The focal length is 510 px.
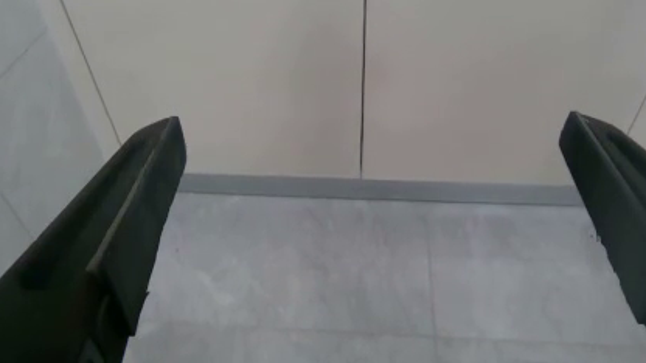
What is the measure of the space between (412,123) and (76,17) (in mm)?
513

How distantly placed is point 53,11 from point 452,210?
0.759m

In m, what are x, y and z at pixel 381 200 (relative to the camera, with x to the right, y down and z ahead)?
(0.117, 0.038, 1.021)

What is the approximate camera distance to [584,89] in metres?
0.732

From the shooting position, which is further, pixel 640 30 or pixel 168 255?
pixel 168 255

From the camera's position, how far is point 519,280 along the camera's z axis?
35.18 inches

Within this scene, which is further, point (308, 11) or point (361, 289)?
point (361, 289)

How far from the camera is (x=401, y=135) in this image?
2.716 feet

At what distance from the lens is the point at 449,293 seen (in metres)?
0.884

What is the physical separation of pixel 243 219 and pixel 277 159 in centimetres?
18.6

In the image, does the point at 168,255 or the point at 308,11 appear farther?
the point at 168,255

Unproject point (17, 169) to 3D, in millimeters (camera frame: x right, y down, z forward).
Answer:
(-397, -16, 665)

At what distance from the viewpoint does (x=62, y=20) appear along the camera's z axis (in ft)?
2.286

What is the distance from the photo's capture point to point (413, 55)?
2.318 feet

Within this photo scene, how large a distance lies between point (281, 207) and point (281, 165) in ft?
0.490

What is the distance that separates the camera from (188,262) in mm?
948

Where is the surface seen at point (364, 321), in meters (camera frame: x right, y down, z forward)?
(0.069, 0.234, 0.858)

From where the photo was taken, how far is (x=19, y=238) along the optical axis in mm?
679

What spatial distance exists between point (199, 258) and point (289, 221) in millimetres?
183

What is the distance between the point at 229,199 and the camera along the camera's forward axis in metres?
1.038

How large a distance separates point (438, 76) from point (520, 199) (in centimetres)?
39.6
